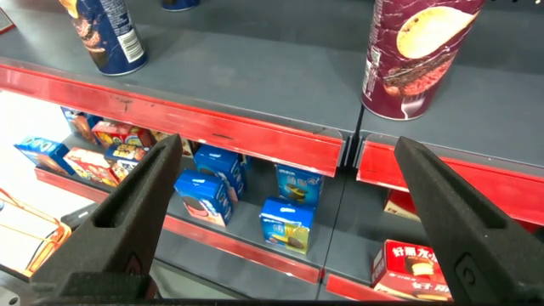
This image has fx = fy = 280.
<question>For this image, determine the depth of the spot at [374, 137]. [inches] Return JSON.</question>
<answer>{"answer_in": 10.0}</answer>
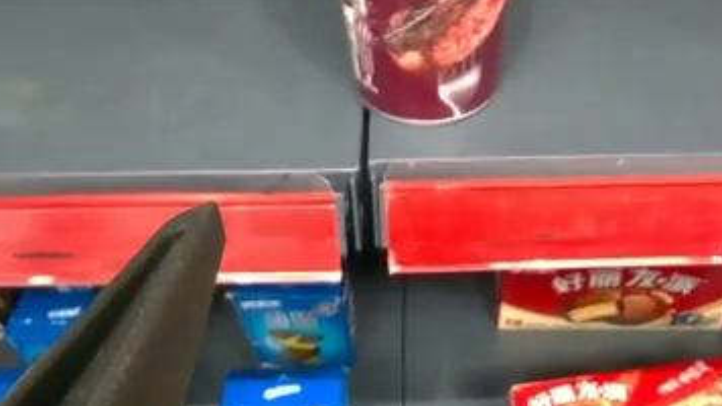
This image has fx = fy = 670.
<question>For this image, determine the depth of the spot at [690, 5]. [inches] Return JSON.</question>
<answer>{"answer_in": 13.1}</answer>
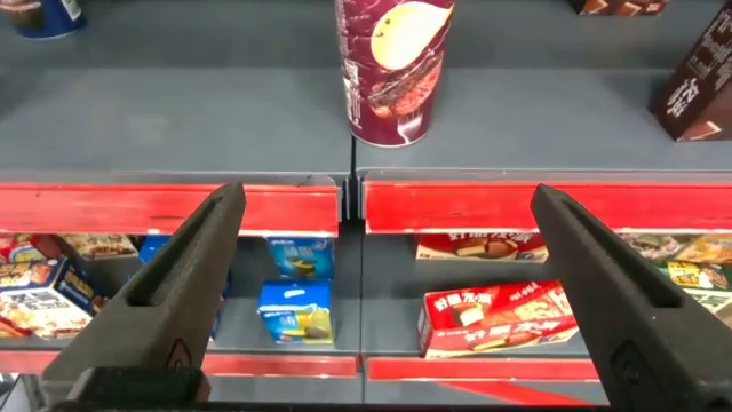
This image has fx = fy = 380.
<question>For this image, determine the depth of the spot at [244, 298]. [inches] Return JSON.</question>
<answer>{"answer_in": 25.3}</answer>
